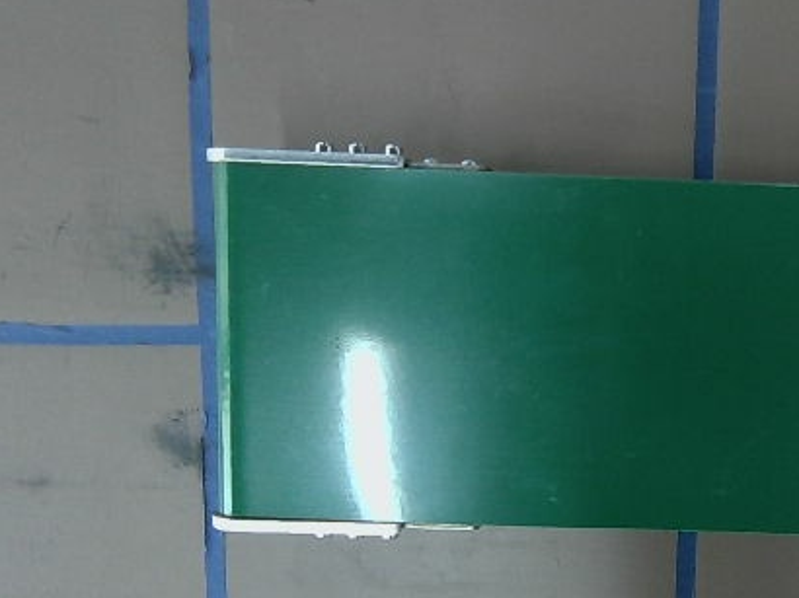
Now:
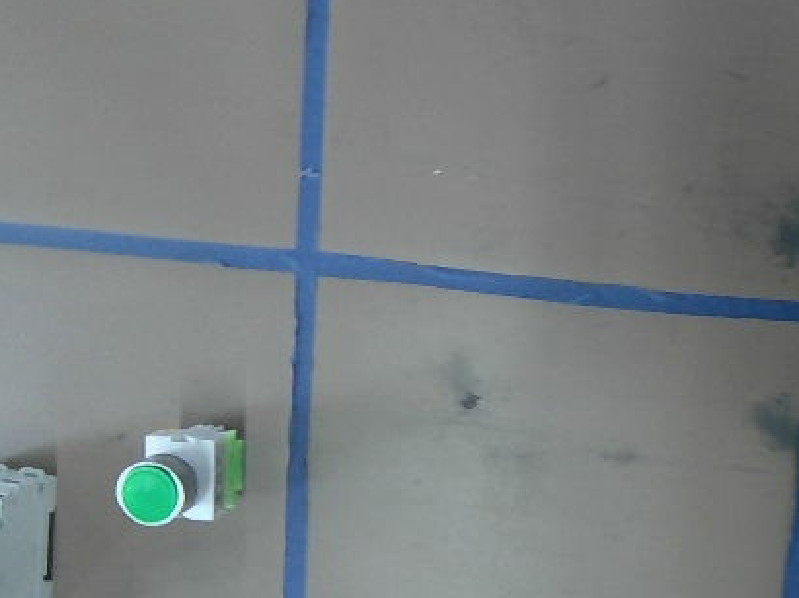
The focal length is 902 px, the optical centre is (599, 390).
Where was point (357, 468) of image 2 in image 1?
out of view
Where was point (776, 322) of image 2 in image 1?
[161, 346]
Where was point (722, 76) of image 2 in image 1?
[76, 122]
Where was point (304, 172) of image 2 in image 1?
out of view
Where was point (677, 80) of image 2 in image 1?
[36, 128]
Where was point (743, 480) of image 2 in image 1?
[153, 496]
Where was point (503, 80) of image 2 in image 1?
out of view
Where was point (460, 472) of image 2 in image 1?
out of view
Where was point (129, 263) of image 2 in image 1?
out of view
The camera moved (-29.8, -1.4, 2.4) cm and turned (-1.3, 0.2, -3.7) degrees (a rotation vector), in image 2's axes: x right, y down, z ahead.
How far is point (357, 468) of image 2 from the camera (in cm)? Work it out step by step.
In image 1: out of view, so can't triangulate
Estimated depth: about 42.8 cm
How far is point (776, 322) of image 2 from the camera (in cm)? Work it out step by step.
In image 1: (161, 346)
Lens distortion: small
With the camera's turn undone = (161, 346) rotated by (1.3, -0.2, 3.7) degrees = (161, 297)
Parallax in x = 161 - 776 = -615 px
Pixels from centre = 161 - 599 = -438 px
Depth = (focal length * move right - pixels from centre * move ahead) / parallax = (902 * (-29.8) - (-438) * 2.4) / (-615) = (-26879.6 - (-1051.2)) / (-615) = -25828.4 / (-615) = 42.0 cm
